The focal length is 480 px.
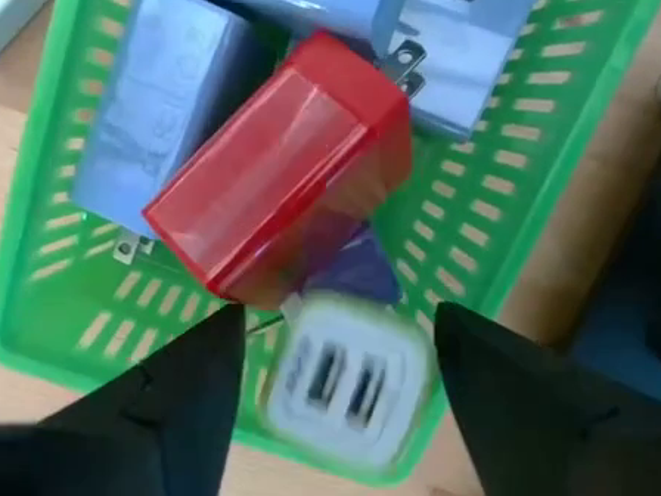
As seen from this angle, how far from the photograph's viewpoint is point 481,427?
0.284ft

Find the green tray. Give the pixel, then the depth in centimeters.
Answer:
(30, 326), 11.1 centimeters

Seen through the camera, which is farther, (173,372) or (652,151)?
(652,151)

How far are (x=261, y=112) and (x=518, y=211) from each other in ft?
0.21

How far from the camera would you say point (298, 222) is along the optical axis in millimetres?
91

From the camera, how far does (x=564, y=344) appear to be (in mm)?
167

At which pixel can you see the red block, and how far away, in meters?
(279, 155), 0.086 meters

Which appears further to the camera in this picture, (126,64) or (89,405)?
(126,64)

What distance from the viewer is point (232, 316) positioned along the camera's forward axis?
9.7 centimetres

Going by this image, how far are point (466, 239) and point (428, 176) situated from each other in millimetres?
31

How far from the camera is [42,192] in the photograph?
3.93 inches

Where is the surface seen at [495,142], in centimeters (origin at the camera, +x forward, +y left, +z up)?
(12.9, -4.3, 2.8)

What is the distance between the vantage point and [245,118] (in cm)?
8.7

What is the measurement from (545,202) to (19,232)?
115mm

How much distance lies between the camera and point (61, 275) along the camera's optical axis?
0.12 m

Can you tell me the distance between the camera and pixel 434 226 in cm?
14.3

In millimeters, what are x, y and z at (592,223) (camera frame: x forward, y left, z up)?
(174, -92, 9)

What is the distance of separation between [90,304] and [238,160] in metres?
0.07

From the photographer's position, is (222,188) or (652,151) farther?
(652,151)
